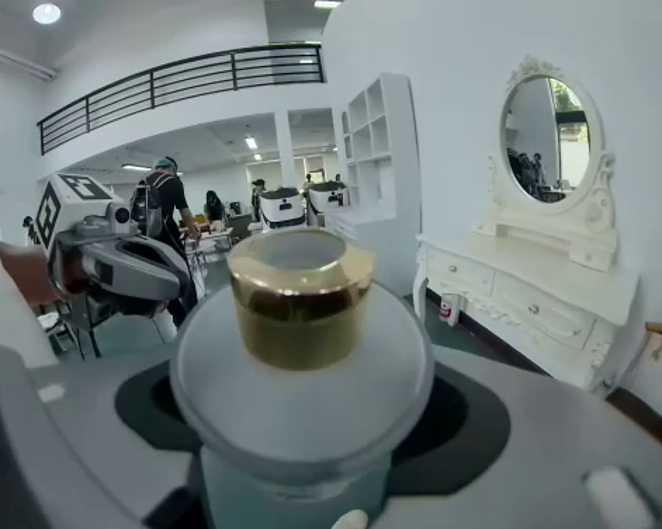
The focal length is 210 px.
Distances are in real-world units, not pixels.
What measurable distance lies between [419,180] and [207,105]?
12.835 feet

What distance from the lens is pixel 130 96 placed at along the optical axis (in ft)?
7.66

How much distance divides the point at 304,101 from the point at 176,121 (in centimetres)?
248.8

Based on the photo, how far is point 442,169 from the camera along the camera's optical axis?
1.48 m

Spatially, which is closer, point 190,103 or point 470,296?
point 470,296

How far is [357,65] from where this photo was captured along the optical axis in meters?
2.06

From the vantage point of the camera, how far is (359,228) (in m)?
1.77

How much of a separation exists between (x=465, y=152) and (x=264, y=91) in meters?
3.68

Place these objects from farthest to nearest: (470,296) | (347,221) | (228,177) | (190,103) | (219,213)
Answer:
1. (228,177)
2. (219,213)
3. (190,103)
4. (347,221)
5. (470,296)

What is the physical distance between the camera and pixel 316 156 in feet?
17.81

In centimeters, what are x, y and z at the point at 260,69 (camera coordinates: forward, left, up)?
(292.6, 125.8, 369.9)

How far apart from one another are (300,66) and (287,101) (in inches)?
34.77

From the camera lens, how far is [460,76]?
0.99 meters

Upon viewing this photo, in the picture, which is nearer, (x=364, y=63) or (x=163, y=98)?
(x=364, y=63)

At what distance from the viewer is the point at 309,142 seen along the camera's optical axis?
16.514 feet

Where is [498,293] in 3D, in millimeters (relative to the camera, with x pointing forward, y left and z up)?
(813, -724, -140)

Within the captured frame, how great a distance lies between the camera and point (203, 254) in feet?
14.22
